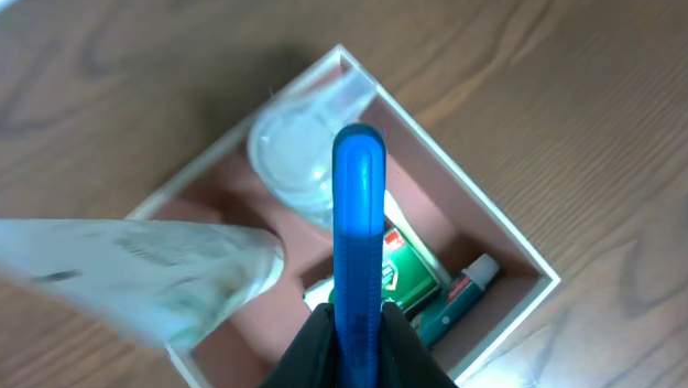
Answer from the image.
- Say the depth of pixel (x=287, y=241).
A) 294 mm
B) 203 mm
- A)
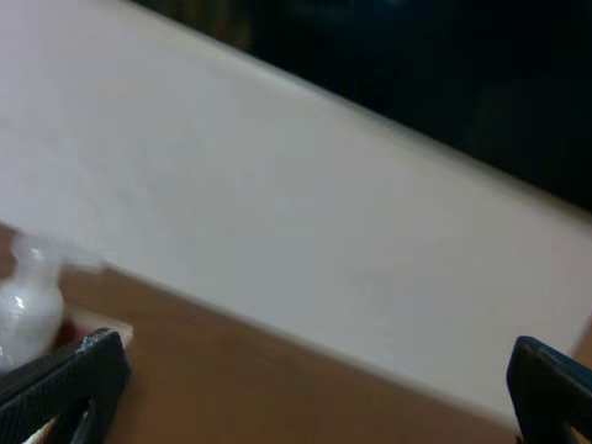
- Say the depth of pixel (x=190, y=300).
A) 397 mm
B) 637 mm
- B)
